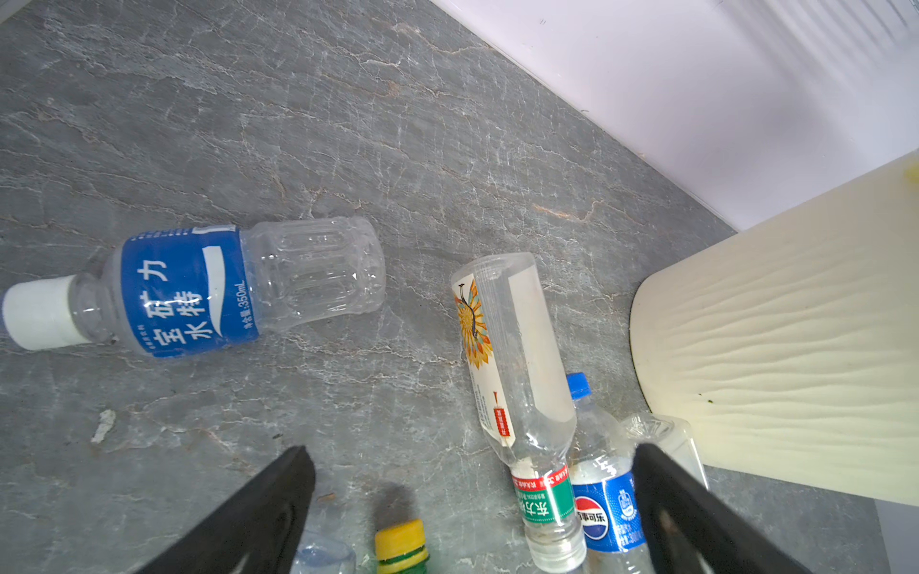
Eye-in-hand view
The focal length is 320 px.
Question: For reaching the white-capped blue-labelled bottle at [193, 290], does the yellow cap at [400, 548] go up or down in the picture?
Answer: up

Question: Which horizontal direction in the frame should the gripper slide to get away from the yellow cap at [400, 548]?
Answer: right

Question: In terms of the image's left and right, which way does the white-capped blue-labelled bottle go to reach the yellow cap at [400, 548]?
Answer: right

